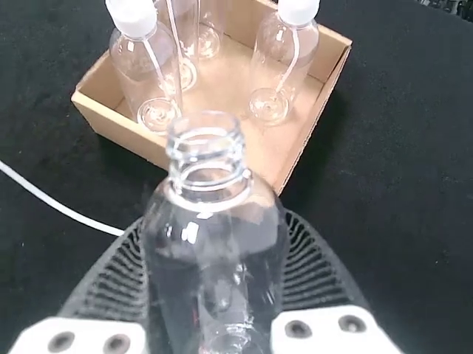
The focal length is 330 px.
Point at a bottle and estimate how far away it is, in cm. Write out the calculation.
Pixel: (288, 33)
Endpoints: (253, 53), (309, 66)
Apparent size = √((309 − 253)² + (66 − 53)²) = 57 px
Actual size ≈ 4.0 cm
Distance from the camera = focal length × actual size / apparent size = 330 × 4.0 / 57 = 23.2 cm
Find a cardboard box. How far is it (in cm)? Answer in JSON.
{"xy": [275, 147], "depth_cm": 28.2}
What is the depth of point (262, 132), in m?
0.287
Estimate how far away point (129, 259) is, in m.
0.104
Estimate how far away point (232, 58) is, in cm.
31.2
